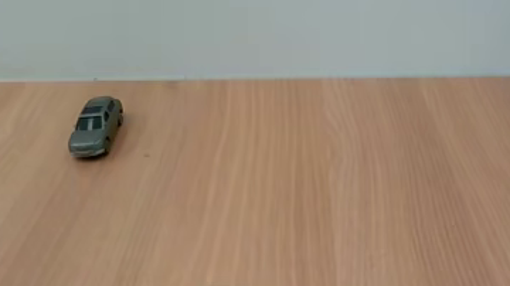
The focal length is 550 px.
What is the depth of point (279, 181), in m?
0.364
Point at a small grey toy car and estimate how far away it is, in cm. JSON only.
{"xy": [99, 121], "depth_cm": 39.7}
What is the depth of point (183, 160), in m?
0.387
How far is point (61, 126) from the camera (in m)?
0.429
